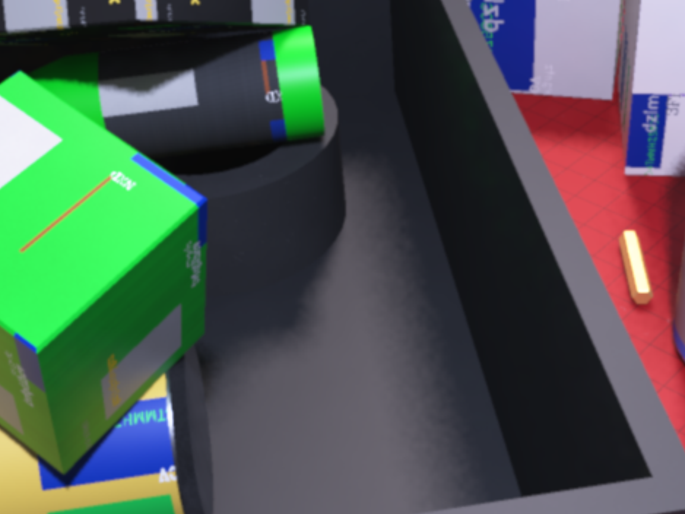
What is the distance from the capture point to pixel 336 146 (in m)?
0.452

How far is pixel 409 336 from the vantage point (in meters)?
0.416

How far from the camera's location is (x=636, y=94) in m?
0.467

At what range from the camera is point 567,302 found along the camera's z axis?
0.839 feet

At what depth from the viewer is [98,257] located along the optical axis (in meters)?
0.257

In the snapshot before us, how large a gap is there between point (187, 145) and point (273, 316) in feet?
0.245

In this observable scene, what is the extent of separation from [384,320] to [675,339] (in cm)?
11.0

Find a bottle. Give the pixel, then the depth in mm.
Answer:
(190,91), 410 mm

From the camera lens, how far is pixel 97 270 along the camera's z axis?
0.255 m

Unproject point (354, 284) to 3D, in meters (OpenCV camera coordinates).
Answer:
(0.005, 0.011, 0.443)

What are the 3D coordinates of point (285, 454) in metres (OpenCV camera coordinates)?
(-0.019, 0.068, 0.375)

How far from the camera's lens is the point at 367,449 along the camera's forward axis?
37.3 cm

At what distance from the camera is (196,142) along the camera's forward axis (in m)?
0.421
